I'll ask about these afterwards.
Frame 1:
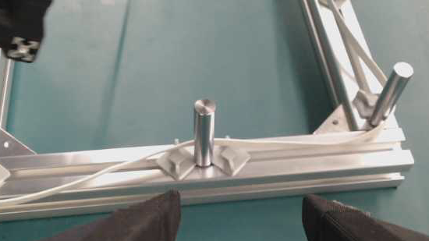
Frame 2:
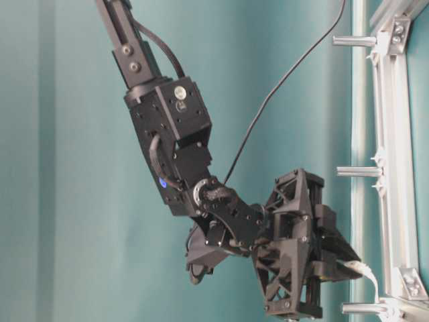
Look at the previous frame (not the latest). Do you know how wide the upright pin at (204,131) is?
11 millimetres
